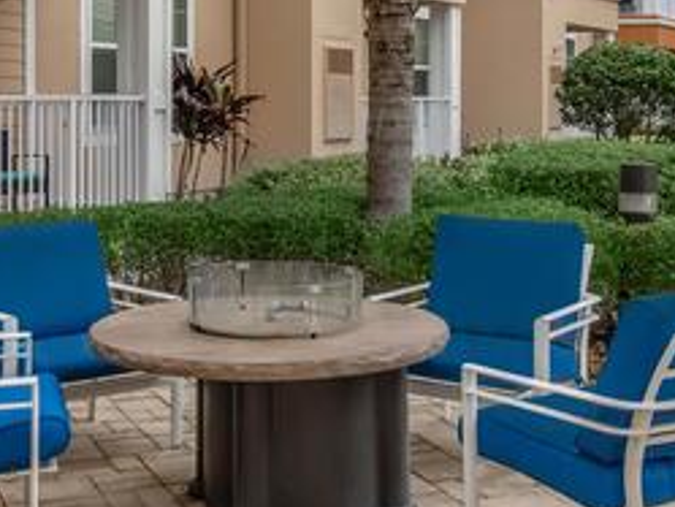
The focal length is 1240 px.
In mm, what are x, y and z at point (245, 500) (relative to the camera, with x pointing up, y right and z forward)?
(-930, -347, 4777)

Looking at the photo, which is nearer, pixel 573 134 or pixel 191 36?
pixel 191 36

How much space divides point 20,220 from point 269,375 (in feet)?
12.5

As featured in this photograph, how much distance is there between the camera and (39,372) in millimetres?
5550

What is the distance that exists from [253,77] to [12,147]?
5.81 metres

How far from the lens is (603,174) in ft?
34.2

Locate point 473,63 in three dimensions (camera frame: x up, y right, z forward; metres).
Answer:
(3.56, 2.54, 22.95)

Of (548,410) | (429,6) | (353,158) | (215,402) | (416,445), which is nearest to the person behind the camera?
(548,410)

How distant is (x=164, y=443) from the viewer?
6142 millimetres

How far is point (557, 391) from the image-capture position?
414cm

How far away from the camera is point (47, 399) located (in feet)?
15.3

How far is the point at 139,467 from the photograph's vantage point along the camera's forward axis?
574cm

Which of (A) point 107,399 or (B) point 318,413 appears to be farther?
(A) point 107,399

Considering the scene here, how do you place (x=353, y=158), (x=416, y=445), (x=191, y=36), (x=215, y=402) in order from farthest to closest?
1. (x=191, y=36)
2. (x=353, y=158)
3. (x=416, y=445)
4. (x=215, y=402)

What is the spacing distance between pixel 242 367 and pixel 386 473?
36.1 inches

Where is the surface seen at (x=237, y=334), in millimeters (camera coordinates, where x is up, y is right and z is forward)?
(-312, -387, 4846)

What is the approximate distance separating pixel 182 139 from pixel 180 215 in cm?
676

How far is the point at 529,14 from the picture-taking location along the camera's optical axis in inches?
878

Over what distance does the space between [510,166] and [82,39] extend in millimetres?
5673

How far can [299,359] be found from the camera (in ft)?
14.6

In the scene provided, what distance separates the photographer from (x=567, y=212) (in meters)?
8.38

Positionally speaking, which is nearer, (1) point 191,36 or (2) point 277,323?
(2) point 277,323

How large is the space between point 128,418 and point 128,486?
117cm
